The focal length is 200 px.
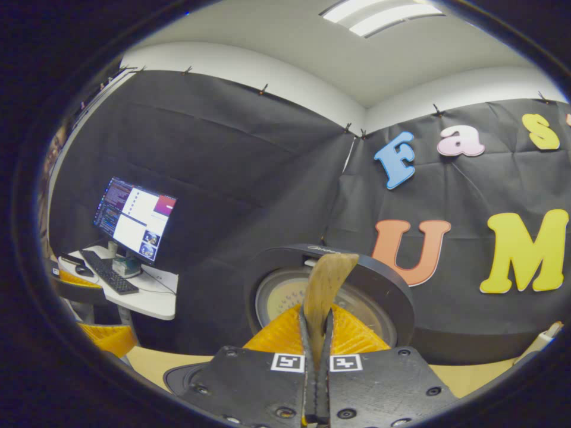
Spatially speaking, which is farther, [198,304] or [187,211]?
[187,211]

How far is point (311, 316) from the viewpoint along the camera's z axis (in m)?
0.108

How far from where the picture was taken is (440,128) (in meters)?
0.756

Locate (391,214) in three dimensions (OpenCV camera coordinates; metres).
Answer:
(0.502, -0.005, 0.838)

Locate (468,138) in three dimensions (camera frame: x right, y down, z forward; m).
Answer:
(0.853, -0.464, 0.569)

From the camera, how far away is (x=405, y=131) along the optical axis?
1.001 meters

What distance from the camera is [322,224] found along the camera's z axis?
117.5 centimetres

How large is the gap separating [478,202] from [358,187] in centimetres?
72.5

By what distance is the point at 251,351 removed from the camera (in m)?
0.068

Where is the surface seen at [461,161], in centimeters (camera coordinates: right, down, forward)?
(77.0, -30.0, 59.2)

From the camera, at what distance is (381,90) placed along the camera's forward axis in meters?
1.774

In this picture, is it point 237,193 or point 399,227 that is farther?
point 237,193

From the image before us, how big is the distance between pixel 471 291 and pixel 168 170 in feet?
5.373

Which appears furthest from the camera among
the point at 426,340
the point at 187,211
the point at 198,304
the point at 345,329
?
the point at 187,211

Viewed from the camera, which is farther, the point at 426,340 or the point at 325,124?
the point at 325,124

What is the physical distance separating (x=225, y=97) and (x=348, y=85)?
1.665 m

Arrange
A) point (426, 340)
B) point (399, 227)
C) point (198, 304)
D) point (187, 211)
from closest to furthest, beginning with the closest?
1. point (426, 340)
2. point (399, 227)
3. point (198, 304)
4. point (187, 211)

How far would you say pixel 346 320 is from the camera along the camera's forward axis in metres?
0.101

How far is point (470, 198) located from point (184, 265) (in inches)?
54.61

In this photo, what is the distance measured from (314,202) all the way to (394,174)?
1.671 feet

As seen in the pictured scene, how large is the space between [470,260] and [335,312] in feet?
2.197

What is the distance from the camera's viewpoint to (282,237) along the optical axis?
1.068 meters

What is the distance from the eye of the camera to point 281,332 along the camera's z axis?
0.306 feet
